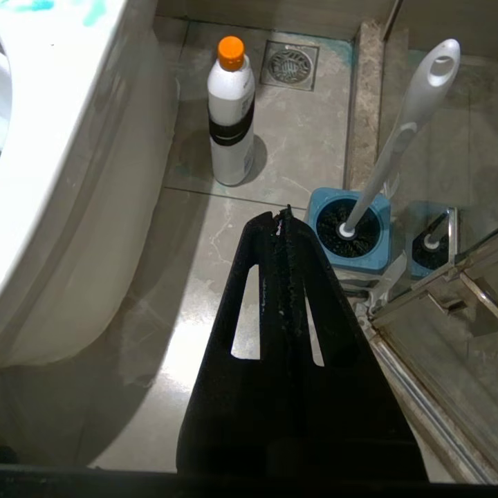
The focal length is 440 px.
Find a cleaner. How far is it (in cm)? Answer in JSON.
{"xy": [232, 111], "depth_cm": 56.7}
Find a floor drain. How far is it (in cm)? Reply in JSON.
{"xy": [290, 65], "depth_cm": 84.2}
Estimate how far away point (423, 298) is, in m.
0.438
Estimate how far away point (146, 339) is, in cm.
67.0
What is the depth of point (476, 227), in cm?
34.3
